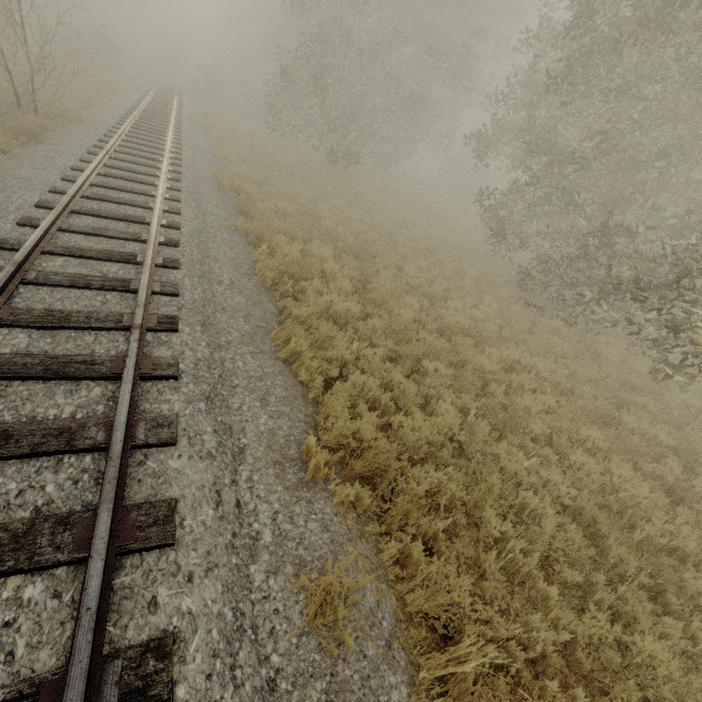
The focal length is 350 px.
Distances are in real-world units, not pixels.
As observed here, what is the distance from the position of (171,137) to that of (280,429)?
1647cm

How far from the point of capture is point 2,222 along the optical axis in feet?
19.6

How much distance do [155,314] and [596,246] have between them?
11034mm

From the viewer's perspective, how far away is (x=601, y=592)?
4109 mm

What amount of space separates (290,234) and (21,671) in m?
10.4

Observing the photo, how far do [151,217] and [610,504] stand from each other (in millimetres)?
10173

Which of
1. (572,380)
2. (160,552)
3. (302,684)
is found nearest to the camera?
(302,684)

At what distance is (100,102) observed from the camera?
1805 centimetres

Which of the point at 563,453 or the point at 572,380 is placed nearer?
the point at 563,453

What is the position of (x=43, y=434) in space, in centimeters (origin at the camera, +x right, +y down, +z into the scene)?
(-277, 76, 316)

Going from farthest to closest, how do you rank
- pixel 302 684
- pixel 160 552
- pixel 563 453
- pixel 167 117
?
pixel 167 117 > pixel 563 453 > pixel 160 552 > pixel 302 684

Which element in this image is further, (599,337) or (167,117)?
(167,117)

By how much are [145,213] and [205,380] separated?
5.76 m

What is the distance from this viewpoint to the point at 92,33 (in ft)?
105

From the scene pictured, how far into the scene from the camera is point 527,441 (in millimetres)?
6086

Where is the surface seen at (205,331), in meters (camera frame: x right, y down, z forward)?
(-2.16, -0.29, 5.23)

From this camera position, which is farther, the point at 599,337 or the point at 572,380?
the point at 599,337

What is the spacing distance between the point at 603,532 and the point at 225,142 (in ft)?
73.9

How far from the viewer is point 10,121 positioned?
10.8 meters

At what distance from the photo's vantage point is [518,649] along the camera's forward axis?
11.0 feet

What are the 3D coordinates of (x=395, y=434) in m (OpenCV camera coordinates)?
(0.63, 1.18, 4.94)

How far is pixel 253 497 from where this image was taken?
348cm
